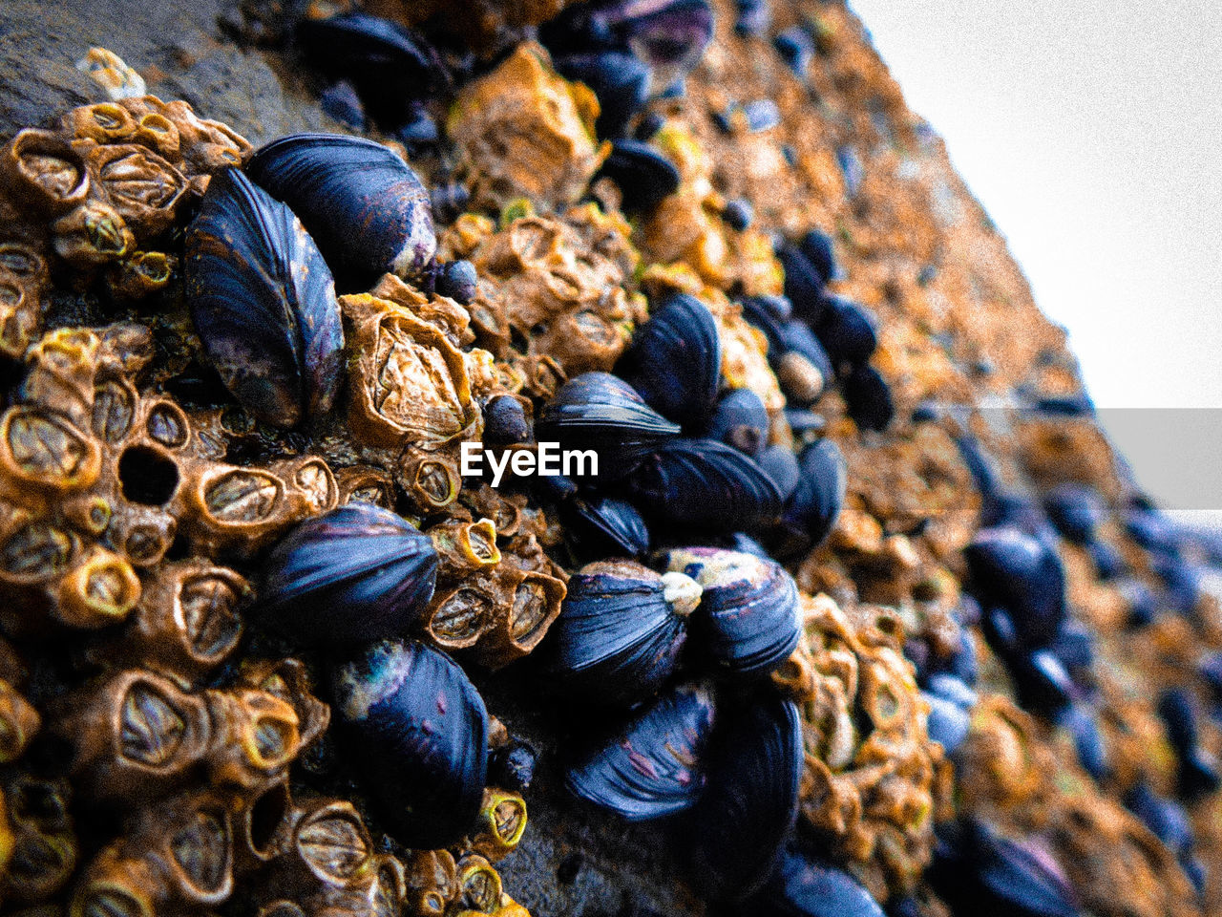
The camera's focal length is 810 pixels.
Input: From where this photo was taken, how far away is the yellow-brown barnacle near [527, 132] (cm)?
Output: It's about 10.9 cm away.
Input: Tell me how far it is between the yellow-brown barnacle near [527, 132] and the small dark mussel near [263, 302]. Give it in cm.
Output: My estimate is 5.7 cm.
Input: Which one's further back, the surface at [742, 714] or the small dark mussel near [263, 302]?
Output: The surface at [742, 714] lies farther out.
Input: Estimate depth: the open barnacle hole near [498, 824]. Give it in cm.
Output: The camera is 7.2 cm from the open barnacle hole near [498, 824].
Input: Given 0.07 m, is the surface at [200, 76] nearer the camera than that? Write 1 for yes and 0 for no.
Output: 0
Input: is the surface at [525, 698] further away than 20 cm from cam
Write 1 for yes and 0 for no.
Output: 0
